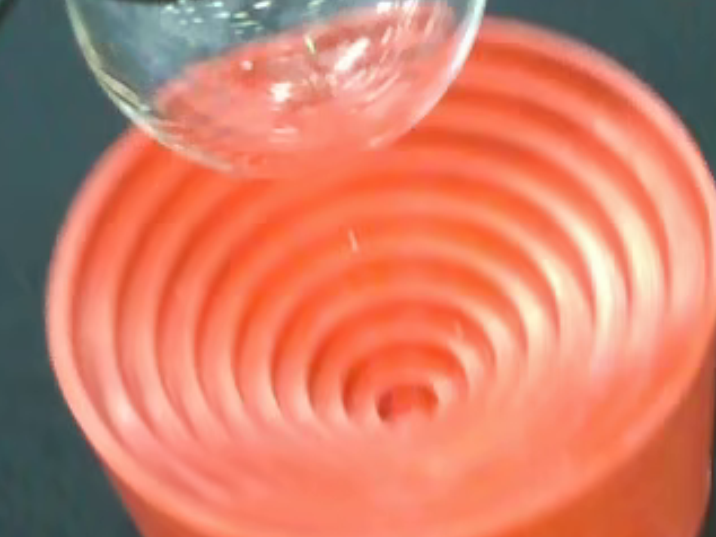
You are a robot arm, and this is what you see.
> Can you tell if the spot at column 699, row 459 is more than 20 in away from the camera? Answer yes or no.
no
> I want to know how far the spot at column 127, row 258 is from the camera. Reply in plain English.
The depth of the spot at column 127, row 258 is 20.7 cm.
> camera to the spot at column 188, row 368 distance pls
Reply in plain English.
From where the picture was taken, the spot at column 188, row 368 is about 20.5 cm away.
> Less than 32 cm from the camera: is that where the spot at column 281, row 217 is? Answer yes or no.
yes
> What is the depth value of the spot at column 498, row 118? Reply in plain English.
The spot at column 498, row 118 sits 21.4 cm from the camera.
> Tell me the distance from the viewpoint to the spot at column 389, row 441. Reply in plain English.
The spot at column 389, row 441 is at a depth of 20.6 cm.
